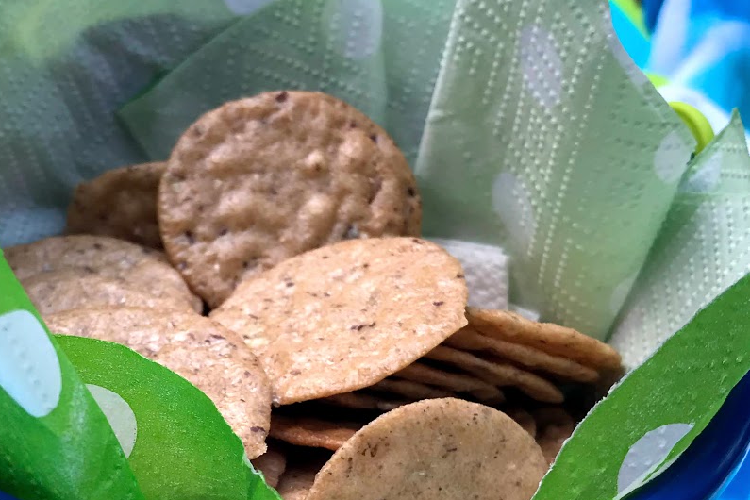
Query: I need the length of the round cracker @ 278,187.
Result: 46 mm
